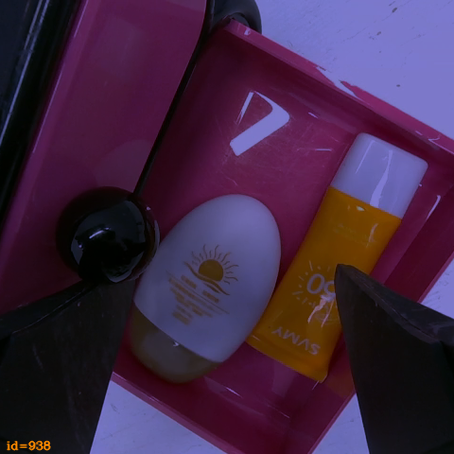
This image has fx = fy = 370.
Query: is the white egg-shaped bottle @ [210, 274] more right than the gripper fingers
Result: no
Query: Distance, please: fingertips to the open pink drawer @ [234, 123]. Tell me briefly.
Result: Estimated at 7.8 centimeters.
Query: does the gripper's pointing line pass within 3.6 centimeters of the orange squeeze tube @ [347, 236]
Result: no
